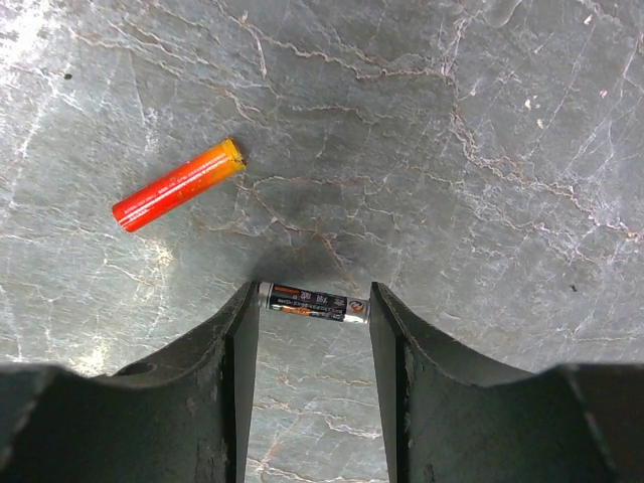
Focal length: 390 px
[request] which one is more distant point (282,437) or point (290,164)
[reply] point (282,437)
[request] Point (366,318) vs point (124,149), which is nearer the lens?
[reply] point (124,149)
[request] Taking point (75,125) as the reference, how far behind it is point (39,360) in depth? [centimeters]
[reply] 2.9
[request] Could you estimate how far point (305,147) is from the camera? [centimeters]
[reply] 13.3
